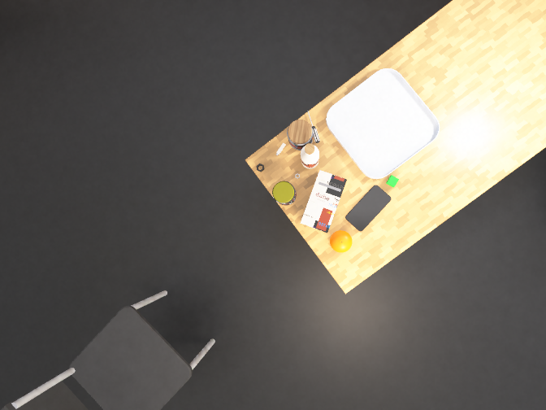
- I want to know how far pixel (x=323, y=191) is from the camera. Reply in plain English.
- The range from the camera to pixel (x=323, y=191) is 1.34 meters.
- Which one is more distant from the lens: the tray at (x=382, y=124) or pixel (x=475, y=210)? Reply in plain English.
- When the tray at (x=382, y=124) and pixel (x=475, y=210) are compared by camera distance, the farther is pixel (x=475, y=210).
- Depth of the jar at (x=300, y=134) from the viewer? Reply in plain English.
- In camera coordinates, the jar at (x=300, y=134) has a depth of 1.30 meters.
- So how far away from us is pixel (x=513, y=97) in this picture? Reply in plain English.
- Pixel (x=513, y=97) appears at a camera distance of 1.35 meters.
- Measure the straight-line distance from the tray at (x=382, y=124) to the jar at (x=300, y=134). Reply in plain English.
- The direct distance between the tray at (x=382, y=124) and the jar at (x=300, y=134) works out to 0.31 meters.
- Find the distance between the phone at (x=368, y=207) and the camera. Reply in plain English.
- The phone at (x=368, y=207) appears at a camera distance of 1.38 meters.
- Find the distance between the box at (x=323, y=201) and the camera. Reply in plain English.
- As far as I can tell, the box at (x=323, y=201) is 1.34 meters from the camera.
